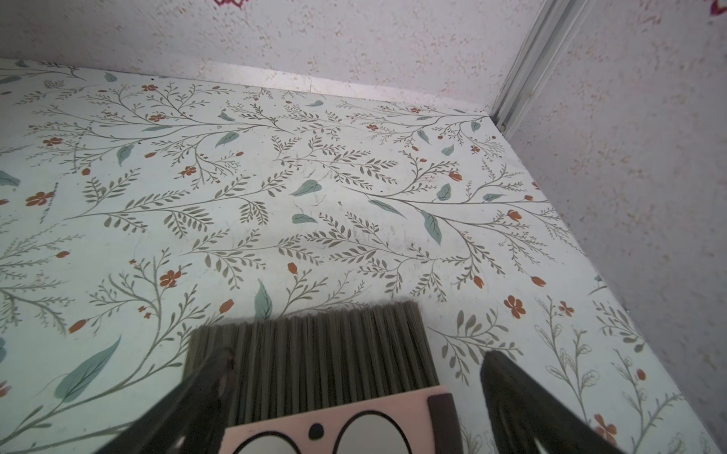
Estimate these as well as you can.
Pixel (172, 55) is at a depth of 38.7 centimetres.
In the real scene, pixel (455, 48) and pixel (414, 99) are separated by 9.0 centimetres, point to point.
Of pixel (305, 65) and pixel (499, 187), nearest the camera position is pixel (499, 187).
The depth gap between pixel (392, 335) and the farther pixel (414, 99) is 27.6 centimetres.
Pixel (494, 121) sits 46.1 centimetres from the camera.
